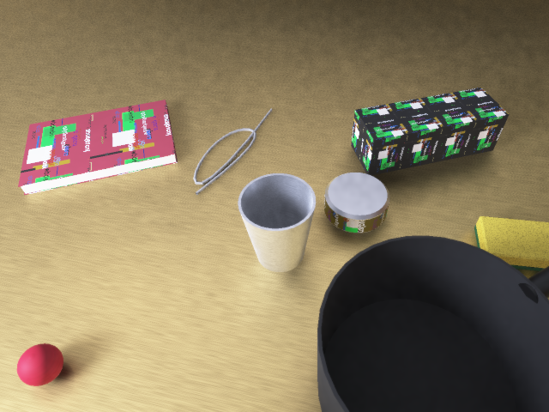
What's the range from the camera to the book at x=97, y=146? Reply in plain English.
From the lens, the book at x=97, y=146 is about 654 millimetres away.

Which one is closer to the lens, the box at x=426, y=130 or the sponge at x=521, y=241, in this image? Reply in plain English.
Measured from the camera, the closer of the box at x=426, y=130 and the sponge at x=521, y=241 is the sponge.

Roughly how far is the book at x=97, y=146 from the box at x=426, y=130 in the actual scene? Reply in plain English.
The distance from the book at x=97, y=146 to the box at x=426, y=130 is 492 millimetres.

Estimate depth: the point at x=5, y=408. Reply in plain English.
The point at x=5, y=408 is at a depth of 420 millimetres.

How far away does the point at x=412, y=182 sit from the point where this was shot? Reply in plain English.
The z-distance from the camera to the point at x=412, y=182 is 594 millimetres.

